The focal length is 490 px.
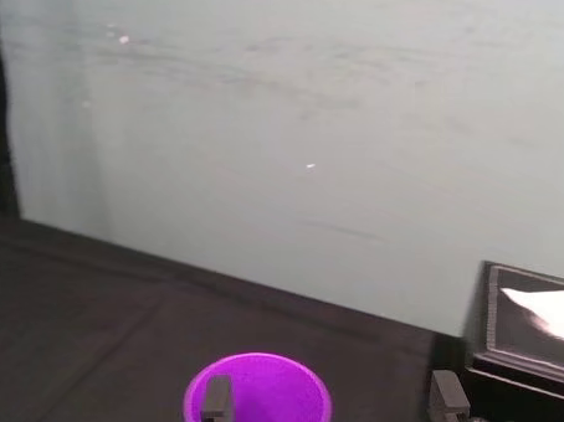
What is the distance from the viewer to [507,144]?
602 mm

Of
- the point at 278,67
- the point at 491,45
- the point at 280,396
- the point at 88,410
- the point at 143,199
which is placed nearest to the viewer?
the point at 280,396

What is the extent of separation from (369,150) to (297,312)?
0.303m

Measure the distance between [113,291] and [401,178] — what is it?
15.86 inches

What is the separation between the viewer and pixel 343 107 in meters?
0.669

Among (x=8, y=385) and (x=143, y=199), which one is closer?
(x=8, y=385)

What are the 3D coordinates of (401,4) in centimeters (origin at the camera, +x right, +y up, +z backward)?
(14.5, 25.0, -59.4)

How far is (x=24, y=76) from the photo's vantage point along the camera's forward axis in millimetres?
866

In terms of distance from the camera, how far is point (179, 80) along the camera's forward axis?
2.467 ft

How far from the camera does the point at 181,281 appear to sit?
1.606 feet

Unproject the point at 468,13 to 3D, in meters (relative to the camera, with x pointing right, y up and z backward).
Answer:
(0.218, 0.231, -0.568)

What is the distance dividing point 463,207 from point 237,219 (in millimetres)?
351

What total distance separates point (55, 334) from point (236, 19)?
47.5 centimetres

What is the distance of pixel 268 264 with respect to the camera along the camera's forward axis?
812 millimetres

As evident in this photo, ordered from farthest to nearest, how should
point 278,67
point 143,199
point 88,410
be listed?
point 143,199
point 278,67
point 88,410

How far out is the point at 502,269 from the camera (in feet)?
1.194

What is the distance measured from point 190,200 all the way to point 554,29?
57.0 centimetres

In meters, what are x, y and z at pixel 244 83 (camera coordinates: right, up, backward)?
(-0.054, 0.182, -0.712)

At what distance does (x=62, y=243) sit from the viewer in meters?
0.542

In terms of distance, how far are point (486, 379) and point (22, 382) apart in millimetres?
318

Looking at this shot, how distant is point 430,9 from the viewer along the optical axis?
58.3cm

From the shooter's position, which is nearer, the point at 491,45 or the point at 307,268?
the point at 491,45

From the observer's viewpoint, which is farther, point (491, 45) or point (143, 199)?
point (143, 199)
